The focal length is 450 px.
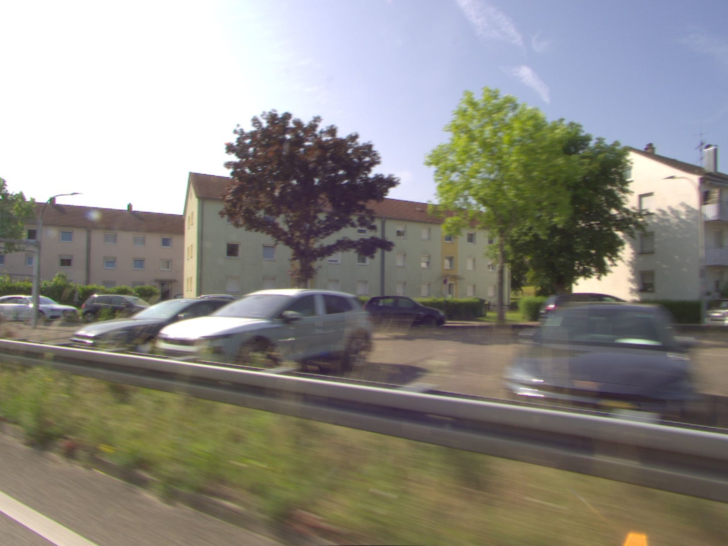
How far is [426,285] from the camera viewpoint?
43.8 metres

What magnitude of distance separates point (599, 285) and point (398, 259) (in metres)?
17.2

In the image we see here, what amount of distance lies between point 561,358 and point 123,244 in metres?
55.3

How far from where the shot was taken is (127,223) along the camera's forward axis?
5246cm

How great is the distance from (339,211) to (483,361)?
12717mm

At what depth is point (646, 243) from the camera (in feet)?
106

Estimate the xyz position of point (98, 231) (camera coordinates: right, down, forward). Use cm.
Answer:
(-2952, -444, 5003)

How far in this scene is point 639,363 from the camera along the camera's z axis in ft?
13.6

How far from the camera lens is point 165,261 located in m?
58.6

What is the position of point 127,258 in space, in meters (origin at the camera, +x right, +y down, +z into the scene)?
(-26.95, -1.56, 51.21)

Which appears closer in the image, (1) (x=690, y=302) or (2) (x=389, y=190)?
(2) (x=389, y=190)

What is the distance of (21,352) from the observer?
19.3 feet

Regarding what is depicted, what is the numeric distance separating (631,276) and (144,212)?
175ft

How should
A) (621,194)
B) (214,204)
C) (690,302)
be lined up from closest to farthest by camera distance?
(690,302), (621,194), (214,204)

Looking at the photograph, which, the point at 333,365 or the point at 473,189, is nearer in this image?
the point at 333,365

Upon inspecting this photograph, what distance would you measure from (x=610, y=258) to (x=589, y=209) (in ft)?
14.7

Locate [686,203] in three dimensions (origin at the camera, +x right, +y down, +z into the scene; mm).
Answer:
(21630, -4500, 29819)

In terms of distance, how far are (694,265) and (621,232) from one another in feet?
19.2

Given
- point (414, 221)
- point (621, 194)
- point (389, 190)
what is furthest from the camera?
point (414, 221)

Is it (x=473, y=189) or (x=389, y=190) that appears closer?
(x=473, y=189)

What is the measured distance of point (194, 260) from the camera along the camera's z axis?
1394 inches

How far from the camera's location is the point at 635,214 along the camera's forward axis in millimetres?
27849

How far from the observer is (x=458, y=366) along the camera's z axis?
965 centimetres
